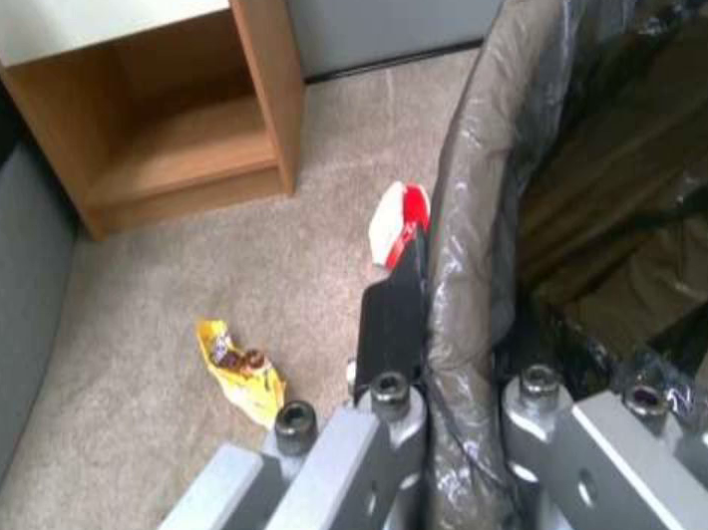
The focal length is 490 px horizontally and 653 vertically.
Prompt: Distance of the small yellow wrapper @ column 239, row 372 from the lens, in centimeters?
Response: 66.7 cm

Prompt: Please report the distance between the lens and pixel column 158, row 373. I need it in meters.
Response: 0.734 m

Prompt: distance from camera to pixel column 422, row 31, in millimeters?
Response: 1047 mm

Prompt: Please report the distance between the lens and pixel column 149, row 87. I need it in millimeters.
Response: 1083 mm

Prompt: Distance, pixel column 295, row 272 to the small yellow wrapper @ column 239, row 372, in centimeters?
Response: 16.3 cm

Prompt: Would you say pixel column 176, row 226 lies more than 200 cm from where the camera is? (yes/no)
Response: no

